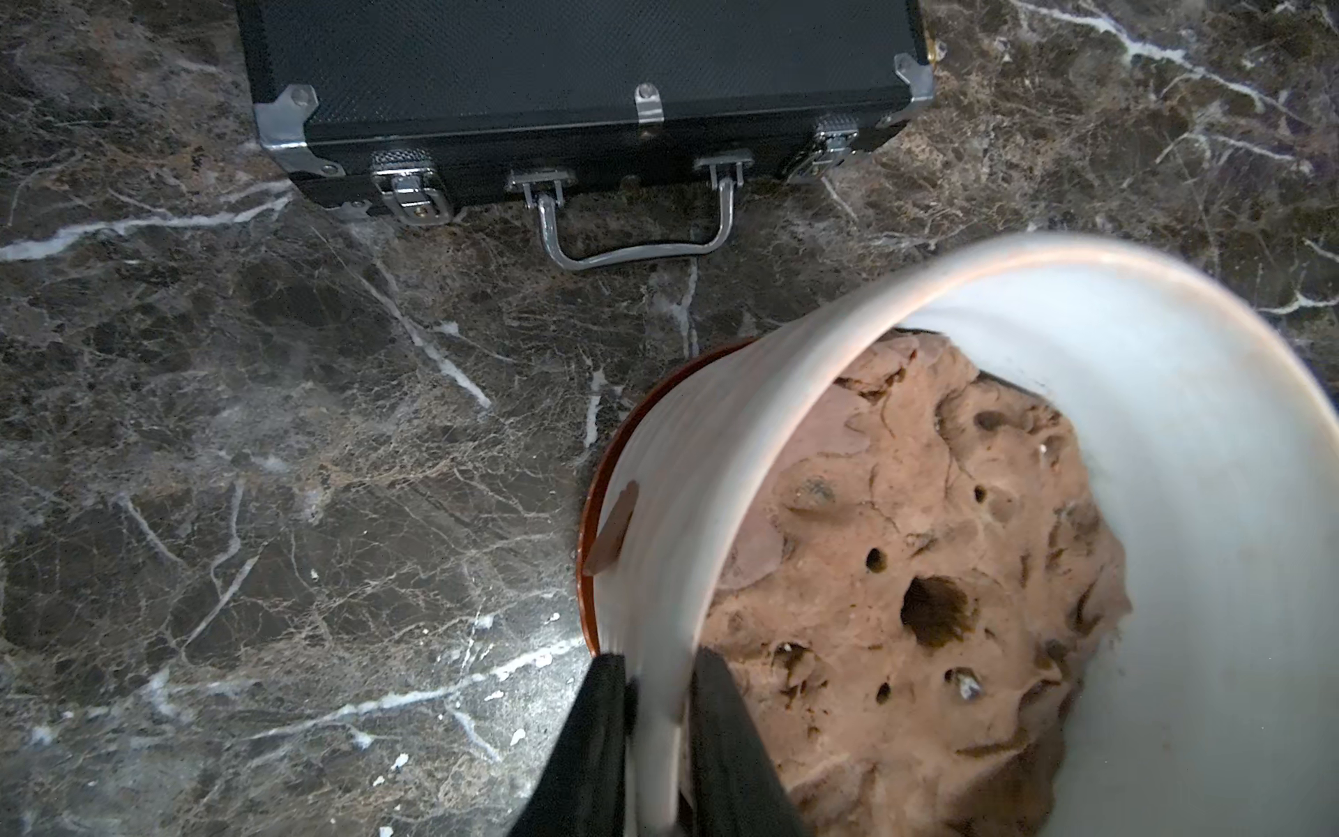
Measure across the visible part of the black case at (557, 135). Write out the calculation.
True span ≈ 29.5 cm
Edges: (256, 135), (896, 135)
Apparent span = 896 − 256 = 640 px
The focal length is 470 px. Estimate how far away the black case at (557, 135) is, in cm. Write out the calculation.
Depth = focal length × true span ÷ apparent span = 470 × 29.5 ÷ 640 = 21.7 cm
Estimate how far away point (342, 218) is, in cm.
23.4
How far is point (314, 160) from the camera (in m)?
0.184
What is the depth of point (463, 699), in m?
0.234
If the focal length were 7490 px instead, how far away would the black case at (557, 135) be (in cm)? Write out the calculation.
Depth = focal length × true span ÷ apparent span = 7490 × 29.5 ÷ 640 = 345.2 cm
